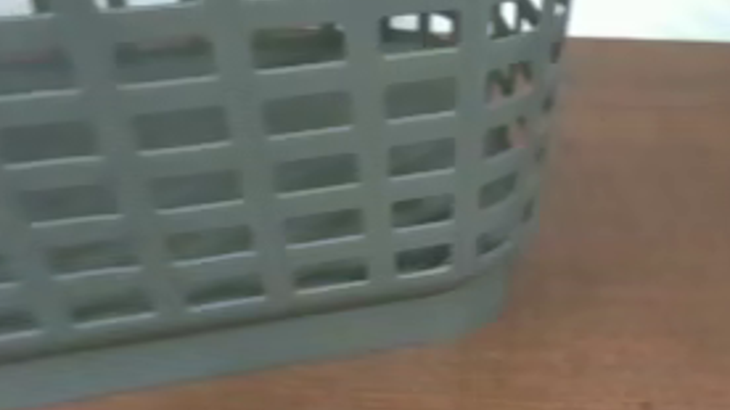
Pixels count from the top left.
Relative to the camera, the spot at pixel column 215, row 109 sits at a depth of ten inches.
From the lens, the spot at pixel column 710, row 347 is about thirteen inches away.
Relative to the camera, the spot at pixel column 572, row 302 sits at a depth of fourteen inches.
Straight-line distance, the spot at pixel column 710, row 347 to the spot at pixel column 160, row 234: eight inches.
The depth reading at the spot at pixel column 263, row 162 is eleven inches.
